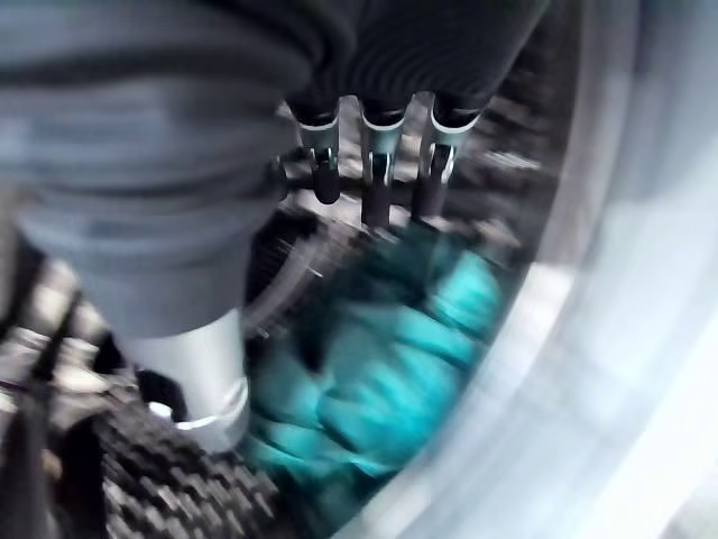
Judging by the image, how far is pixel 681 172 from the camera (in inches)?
5.16

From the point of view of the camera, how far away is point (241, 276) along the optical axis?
76 mm

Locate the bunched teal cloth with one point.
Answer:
(416,347)

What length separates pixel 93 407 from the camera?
13.9cm

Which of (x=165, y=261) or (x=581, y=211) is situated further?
(x=581, y=211)

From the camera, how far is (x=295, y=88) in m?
0.062

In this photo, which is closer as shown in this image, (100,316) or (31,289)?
(100,316)

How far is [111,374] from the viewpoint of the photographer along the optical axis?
5.60 inches

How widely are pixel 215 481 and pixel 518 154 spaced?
0.622 feet

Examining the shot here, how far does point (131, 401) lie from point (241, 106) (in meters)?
0.139

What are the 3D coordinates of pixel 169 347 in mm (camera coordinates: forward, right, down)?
(73, -35, 13)

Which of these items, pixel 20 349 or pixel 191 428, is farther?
pixel 20 349

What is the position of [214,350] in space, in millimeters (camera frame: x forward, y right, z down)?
(79, -28, 14)

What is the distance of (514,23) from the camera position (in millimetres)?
63

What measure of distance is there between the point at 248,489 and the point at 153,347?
0.113 meters

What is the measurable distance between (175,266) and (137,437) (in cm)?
12.2

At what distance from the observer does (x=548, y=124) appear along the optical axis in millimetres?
143

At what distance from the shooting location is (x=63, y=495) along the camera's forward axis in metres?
0.126
